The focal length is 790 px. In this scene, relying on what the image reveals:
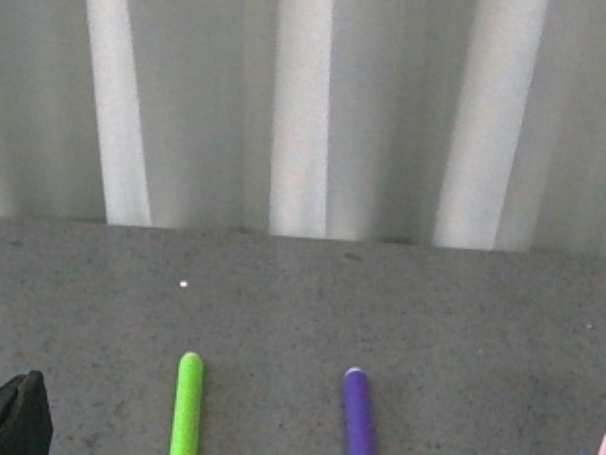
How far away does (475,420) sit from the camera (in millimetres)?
499

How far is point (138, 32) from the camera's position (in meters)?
0.583

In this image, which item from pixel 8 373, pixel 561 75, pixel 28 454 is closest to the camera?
pixel 28 454

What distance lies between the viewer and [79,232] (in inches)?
26.40

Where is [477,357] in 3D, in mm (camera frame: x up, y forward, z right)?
(-92, 554, 123)

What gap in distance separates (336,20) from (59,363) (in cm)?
30.9

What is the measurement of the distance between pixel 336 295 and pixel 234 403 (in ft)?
0.469

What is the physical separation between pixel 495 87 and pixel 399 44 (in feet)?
0.265

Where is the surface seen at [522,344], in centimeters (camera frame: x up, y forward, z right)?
(-8.5, 57.1, 15.9)

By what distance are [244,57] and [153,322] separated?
22.5 centimetres

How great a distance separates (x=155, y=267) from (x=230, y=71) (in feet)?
0.559

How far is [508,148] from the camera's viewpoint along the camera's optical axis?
62.8 cm

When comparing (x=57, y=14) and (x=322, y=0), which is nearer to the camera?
(x=322, y=0)

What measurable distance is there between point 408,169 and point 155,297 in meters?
0.243

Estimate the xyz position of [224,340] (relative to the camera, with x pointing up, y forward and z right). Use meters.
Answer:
(-0.080, 0.552, -0.056)

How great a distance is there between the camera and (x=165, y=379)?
0.514 metres

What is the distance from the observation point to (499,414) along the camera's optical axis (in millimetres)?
504

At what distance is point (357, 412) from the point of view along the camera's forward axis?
0.482 meters

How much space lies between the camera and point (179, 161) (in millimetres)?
659

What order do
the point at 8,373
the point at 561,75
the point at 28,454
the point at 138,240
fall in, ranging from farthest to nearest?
the point at 138,240
the point at 561,75
the point at 8,373
the point at 28,454

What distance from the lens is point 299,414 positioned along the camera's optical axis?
49.4cm

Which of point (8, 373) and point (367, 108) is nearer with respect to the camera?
point (8, 373)

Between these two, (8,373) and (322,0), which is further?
(322,0)
